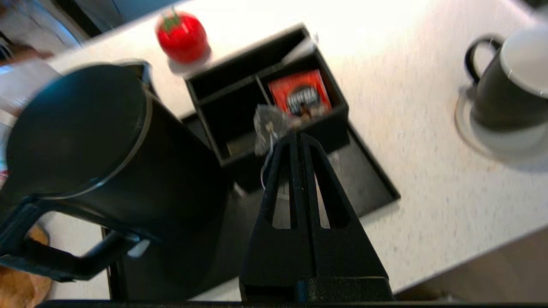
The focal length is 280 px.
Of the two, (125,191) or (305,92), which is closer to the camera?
(125,191)

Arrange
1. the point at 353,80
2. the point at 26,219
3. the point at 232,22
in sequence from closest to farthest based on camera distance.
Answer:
the point at 26,219 < the point at 353,80 < the point at 232,22

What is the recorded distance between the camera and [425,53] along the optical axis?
0.41m

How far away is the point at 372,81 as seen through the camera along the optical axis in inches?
15.95

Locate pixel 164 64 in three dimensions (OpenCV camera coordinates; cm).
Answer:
(-19.7, -16.3, 48.8)

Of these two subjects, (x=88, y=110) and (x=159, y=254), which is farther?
(x=159, y=254)

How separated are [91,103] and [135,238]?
6.46 inches

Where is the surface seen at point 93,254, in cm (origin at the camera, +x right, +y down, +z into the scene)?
(-20.5, 10.8, 30.8)

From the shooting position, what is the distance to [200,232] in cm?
36.1

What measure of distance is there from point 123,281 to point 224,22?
0.44 m

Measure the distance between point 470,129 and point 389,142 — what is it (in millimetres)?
98

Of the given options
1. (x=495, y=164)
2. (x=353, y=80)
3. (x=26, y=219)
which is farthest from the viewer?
(x=353, y=80)

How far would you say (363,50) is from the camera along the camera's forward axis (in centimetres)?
42.7

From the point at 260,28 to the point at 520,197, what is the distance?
436 millimetres

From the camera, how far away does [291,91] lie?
358 mm

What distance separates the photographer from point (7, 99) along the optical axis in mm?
347

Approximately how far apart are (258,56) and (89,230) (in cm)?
33.3

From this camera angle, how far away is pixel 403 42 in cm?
42.0

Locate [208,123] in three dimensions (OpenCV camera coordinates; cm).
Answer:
(-8.4, -4.1, 34.2)

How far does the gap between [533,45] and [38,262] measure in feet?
1.68

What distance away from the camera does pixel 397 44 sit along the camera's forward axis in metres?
0.42

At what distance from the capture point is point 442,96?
0.38 metres

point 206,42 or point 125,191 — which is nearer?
point 125,191
